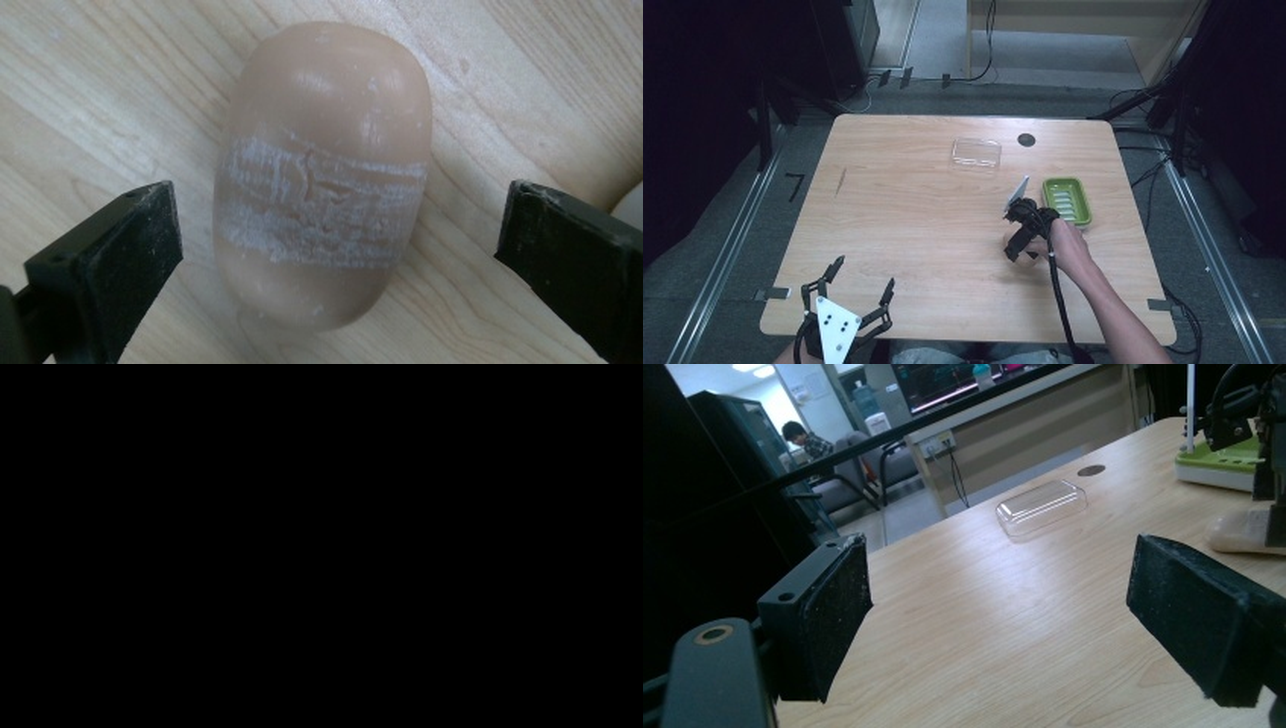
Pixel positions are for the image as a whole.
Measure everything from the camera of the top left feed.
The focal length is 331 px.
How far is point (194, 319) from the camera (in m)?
0.128
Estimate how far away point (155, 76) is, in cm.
10.2
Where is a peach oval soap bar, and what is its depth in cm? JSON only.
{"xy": [326, 173], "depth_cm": 7.3}
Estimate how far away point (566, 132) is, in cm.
10.2
